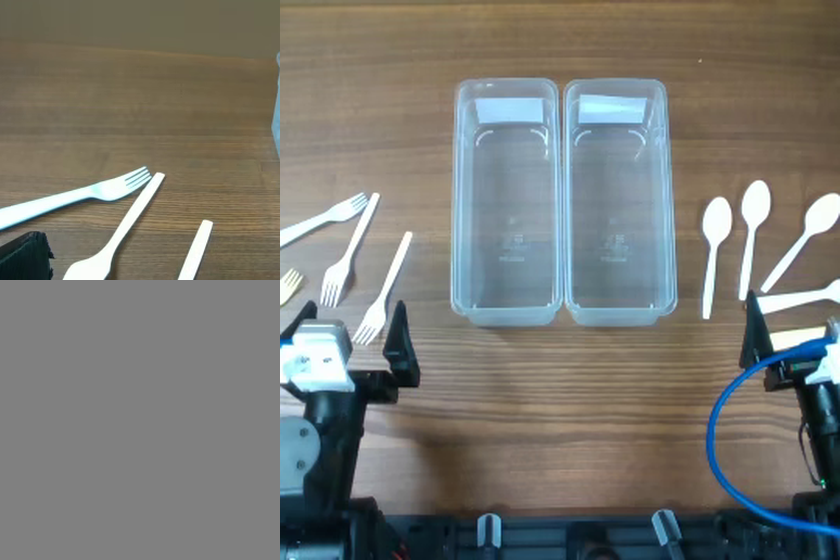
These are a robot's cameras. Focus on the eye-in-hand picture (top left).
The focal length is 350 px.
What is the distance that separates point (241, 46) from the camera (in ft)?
1.913

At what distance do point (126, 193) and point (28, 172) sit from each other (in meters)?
0.102

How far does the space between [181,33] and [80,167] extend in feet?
1.059

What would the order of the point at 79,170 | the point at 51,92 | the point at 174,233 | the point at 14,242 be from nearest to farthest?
the point at 14,242
the point at 174,233
the point at 79,170
the point at 51,92

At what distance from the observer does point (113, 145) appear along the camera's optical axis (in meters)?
0.405

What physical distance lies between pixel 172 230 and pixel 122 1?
406 millimetres

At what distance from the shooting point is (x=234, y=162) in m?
0.373

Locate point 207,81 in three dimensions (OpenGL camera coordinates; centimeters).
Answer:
(10.2, 8.8, -52.3)

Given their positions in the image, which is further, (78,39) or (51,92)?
(78,39)

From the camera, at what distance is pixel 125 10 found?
0.582 meters

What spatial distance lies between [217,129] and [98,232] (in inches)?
7.57

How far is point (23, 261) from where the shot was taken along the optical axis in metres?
0.092

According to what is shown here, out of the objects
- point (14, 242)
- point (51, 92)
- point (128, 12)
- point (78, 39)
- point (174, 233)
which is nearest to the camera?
point (14, 242)

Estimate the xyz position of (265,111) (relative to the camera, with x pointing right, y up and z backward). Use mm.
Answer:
(168, 39, -453)

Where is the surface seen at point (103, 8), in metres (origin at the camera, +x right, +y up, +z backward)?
(-0.057, 0.213, -0.586)

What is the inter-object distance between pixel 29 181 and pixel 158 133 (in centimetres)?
14.4

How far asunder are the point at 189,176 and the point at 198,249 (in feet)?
0.290

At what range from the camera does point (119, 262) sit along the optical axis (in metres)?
0.286

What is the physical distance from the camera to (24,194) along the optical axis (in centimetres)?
35.0

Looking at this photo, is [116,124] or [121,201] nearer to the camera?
[121,201]

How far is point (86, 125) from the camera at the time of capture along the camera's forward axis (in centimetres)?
43.7

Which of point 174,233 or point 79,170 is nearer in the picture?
point 174,233

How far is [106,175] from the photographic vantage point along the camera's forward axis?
36.6 centimetres
